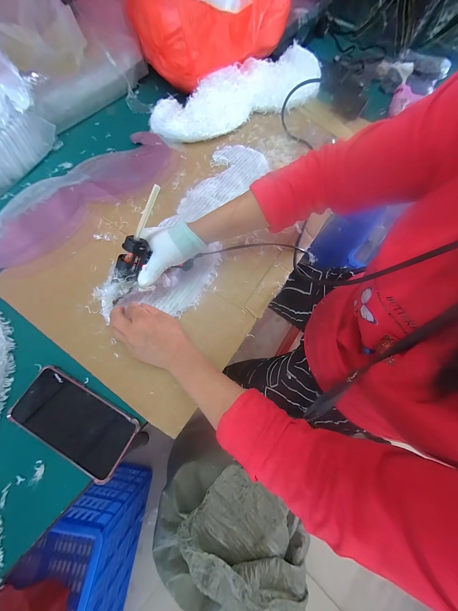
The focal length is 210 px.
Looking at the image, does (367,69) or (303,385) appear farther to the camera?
(367,69)

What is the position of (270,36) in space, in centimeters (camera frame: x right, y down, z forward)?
(10.0, -64.2, 50.3)

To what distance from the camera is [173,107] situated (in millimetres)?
489

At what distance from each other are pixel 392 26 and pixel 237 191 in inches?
32.96

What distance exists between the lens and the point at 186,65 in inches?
18.28

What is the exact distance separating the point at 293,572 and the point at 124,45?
1391mm

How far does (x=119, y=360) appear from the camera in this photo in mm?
316

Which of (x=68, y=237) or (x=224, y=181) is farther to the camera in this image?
(x=224, y=181)

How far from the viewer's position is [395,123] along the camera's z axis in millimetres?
212

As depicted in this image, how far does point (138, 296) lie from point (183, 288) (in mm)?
75

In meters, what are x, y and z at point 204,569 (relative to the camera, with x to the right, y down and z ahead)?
(-0.061, 0.666, 0.531)

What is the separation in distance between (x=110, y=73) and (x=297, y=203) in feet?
1.921

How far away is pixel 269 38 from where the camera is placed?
503mm

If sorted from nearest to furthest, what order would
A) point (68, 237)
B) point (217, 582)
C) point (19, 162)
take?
point (68, 237)
point (19, 162)
point (217, 582)

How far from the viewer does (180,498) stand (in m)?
0.653

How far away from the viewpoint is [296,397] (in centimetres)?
47.8

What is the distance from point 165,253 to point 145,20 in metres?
0.579

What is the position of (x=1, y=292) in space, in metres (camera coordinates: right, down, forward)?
(-0.381, -0.021, 0.352)

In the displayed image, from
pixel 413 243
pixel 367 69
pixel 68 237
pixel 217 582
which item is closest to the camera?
pixel 413 243

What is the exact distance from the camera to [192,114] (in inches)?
18.76

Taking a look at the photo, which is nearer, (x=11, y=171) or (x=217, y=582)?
(x=11, y=171)

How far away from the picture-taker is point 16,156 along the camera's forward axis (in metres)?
0.421
